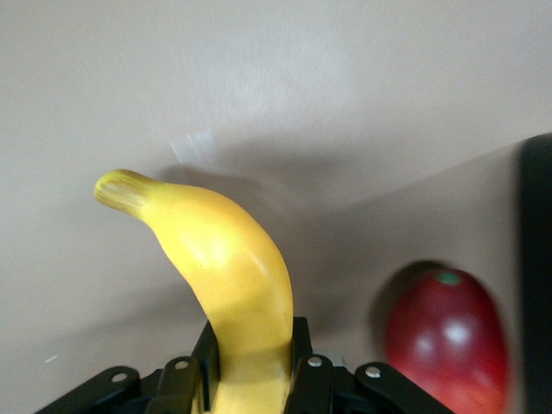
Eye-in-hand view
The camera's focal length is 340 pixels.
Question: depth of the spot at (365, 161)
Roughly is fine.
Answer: Roughly 19 centimetres

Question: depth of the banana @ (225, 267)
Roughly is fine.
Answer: Roughly 13 centimetres

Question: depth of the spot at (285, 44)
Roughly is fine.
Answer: Roughly 17 centimetres

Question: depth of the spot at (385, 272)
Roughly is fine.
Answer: Roughly 20 centimetres

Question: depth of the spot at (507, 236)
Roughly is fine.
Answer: Roughly 20 centimetres

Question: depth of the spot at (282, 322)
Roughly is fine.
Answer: Roughly 14 centimetres

